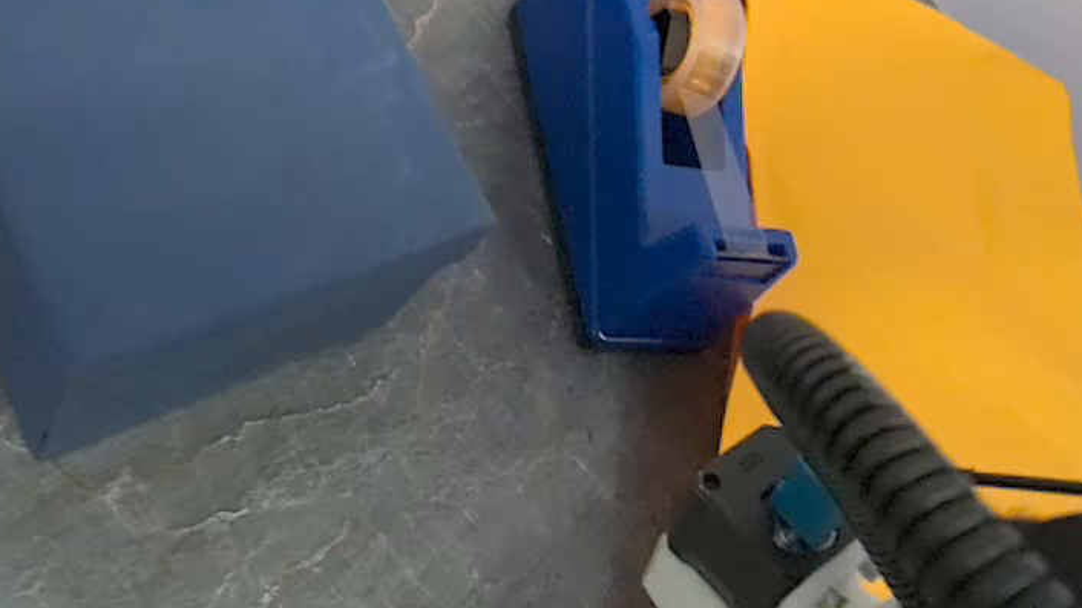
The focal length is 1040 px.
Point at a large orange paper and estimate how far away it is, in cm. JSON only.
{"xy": [897, 137], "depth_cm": 53.2}
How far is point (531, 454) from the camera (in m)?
0.365
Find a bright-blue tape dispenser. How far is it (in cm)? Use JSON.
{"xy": [655, 137], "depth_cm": 37.5}
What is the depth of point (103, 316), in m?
0.243
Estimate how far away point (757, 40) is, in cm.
51.7
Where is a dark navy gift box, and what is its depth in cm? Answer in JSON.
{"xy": [164, 137], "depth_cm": 26.9}
